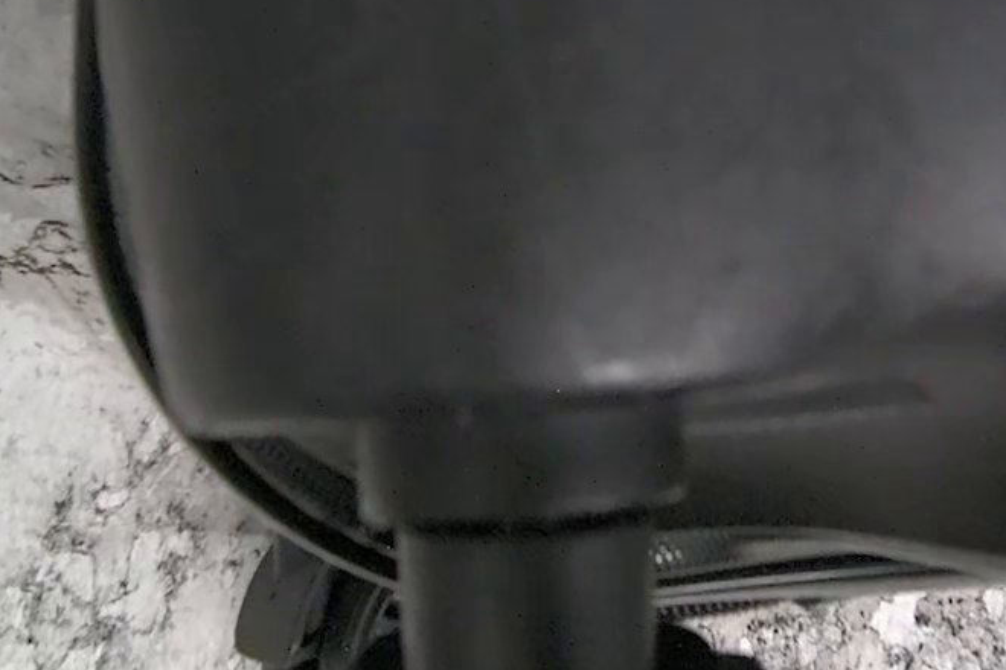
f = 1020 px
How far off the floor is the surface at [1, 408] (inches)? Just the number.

0.0

